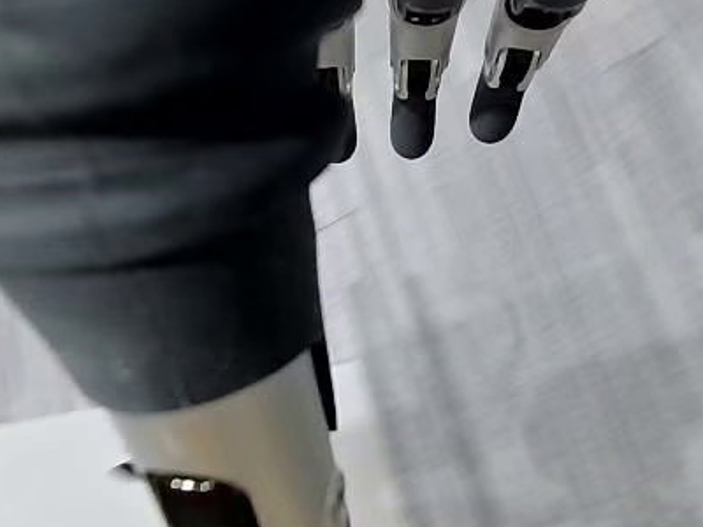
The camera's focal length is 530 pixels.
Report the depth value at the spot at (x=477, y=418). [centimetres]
64.1 cm
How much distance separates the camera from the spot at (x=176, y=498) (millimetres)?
81 mm
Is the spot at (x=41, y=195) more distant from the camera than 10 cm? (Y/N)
N
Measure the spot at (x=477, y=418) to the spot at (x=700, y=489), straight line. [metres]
0.233 m
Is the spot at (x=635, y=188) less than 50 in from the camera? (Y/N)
Y
